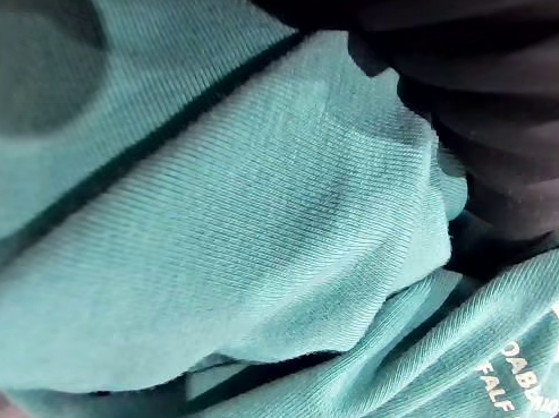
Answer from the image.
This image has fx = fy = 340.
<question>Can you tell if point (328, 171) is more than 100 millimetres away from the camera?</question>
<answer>no</answer>
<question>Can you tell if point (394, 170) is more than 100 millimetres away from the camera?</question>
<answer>no</answer>
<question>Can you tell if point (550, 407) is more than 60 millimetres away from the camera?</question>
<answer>yes</answer>
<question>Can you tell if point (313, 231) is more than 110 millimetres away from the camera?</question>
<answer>no</answer>
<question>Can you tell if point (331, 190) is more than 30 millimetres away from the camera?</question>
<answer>yes</answer>
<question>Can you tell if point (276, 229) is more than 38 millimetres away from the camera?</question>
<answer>yes</answer>
